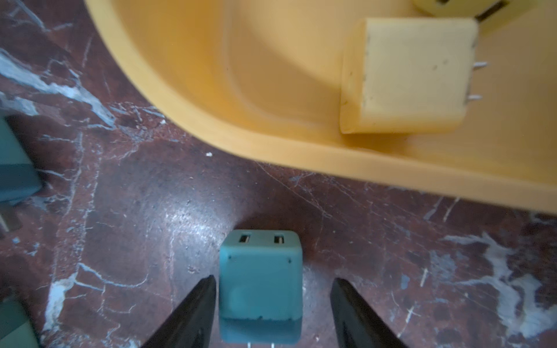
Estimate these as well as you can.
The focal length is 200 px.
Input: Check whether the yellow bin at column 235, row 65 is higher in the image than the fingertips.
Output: yes
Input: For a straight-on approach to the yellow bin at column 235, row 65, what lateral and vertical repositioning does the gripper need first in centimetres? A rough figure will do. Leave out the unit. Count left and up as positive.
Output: (2, 9)
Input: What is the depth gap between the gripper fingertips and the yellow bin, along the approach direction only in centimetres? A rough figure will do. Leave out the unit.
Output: 5
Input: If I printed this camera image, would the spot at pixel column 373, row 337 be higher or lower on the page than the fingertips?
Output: lower
